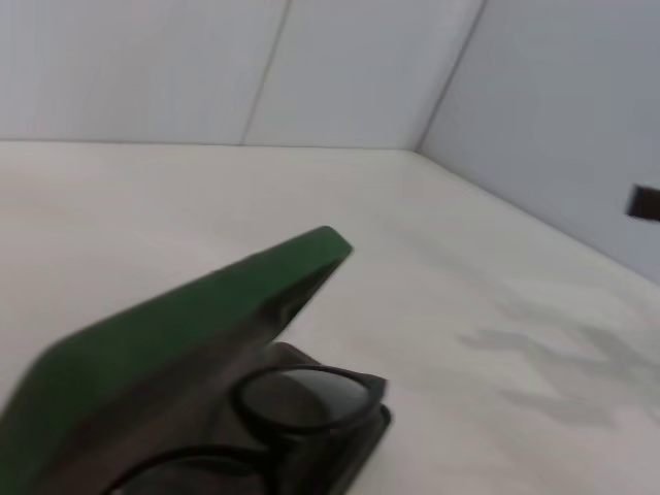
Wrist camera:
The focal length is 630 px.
distance from the bridge at pixel x=274, y=441 to the spot at pixel x=637, y=377 (cm):
35
distance from the spot at pixel x=483, y=257 to the spot at pixel x=421, y=159 (cm):
30
distance from the spot at pixel x=406, y=233 to the spot at pixel x=554, y=156 (cm):
34
distance from the spot at pixel x=270, y=309 to the spot at pixel x=70, y=76 (cm):
25
the bridge at pixel x=274, y=441 distance from viewpoint (cm):
23
the spot at pixel x=637, y=377 minus the spot at pixel x=70, y=76 depth (cm):
7
farther from viewpoint the spot at pixel x=483, y=257 vs the spot at pixel x=554, y=156:
spot at pixel x=554, y=156
